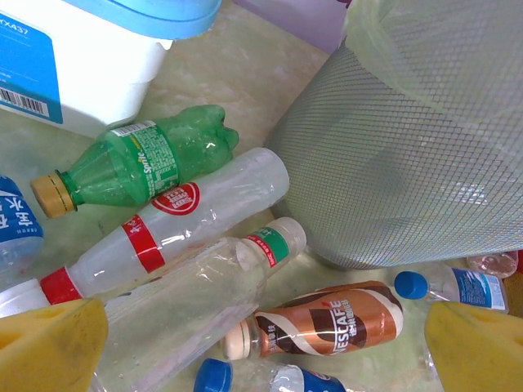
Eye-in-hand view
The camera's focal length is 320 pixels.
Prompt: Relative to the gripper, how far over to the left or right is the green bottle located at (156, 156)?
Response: Just about 8.3 centimetres to the left.

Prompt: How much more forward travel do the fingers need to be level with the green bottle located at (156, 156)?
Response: Roughly 15.4 centimetres ahead of the tips.

